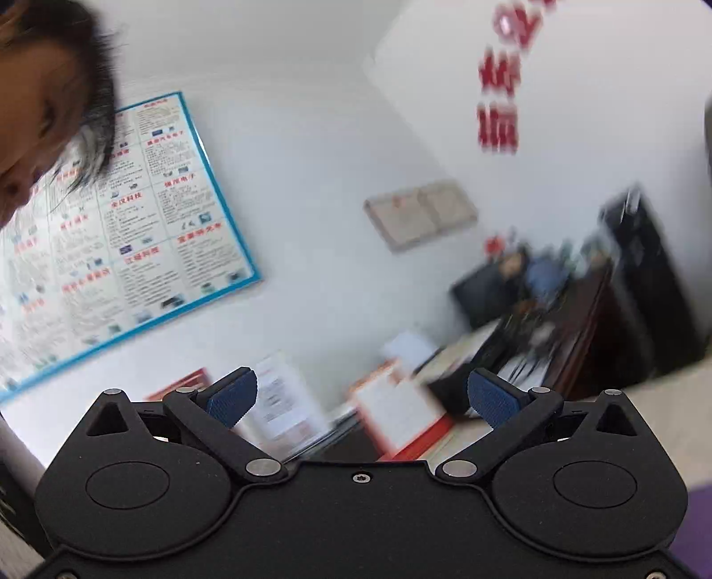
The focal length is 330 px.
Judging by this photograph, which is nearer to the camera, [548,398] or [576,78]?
[548,398]

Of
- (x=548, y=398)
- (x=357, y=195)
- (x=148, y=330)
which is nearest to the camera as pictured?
(x=548, y=398)

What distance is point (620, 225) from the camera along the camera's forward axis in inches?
52.28

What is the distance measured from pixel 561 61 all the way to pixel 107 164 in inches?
92.42

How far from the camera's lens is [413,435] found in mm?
765

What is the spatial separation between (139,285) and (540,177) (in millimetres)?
2093

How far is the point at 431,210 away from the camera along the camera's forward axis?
1.882 meters

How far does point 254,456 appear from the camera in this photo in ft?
0.199

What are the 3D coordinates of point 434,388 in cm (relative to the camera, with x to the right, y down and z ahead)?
(23.6, 30.4, 102.3)

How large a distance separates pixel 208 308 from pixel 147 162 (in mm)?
740

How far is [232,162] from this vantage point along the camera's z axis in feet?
4.547

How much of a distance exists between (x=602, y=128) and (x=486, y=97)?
755 millimetres

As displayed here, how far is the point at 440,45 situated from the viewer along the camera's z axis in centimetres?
172.7

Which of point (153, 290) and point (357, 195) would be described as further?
point (357, 195)

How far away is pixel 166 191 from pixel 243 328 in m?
0.675

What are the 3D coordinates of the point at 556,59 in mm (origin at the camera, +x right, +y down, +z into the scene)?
(1084, -1301, 1257)

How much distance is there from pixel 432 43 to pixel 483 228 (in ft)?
4.461

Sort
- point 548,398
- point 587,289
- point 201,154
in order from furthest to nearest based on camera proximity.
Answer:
point 201,154 > point 587,289 > point 548,398

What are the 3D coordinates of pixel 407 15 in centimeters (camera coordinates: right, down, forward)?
(33.5, -202.6, 176.8)

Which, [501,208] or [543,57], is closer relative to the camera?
[543,57]

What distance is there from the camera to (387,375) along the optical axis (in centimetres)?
81.8

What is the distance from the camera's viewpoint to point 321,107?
5.905 feet

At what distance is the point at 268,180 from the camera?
1443mm
